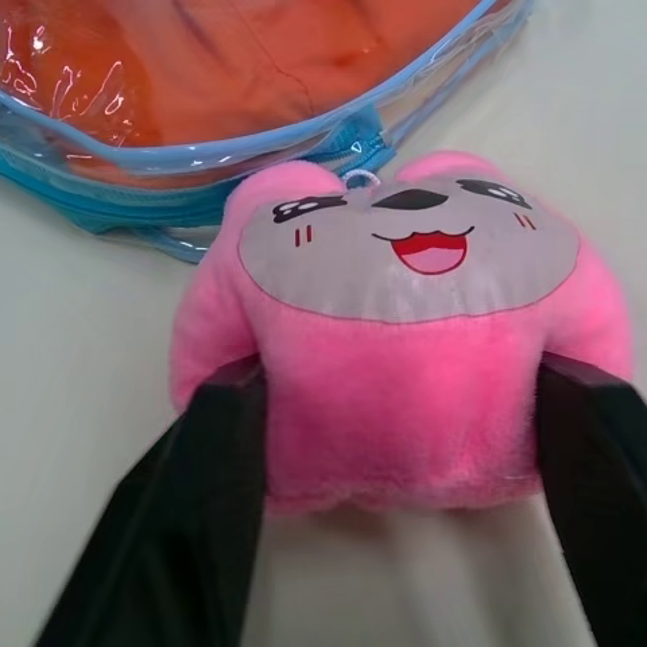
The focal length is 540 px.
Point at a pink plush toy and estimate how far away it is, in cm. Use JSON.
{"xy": [398, 306], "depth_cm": 7.9}
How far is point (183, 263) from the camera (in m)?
0.157
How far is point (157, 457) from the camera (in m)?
0.069
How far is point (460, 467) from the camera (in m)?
0.087
